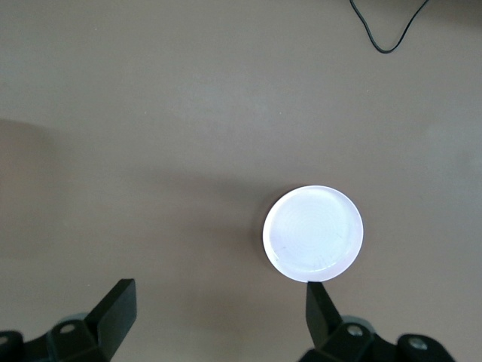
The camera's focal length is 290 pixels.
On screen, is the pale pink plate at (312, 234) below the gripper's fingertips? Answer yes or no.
No.
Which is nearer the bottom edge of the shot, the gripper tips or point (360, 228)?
The gripper tips.
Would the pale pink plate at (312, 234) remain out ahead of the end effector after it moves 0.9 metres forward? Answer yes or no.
No.
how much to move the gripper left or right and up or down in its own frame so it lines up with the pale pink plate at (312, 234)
0.147 metres right, 0.083 metres down.
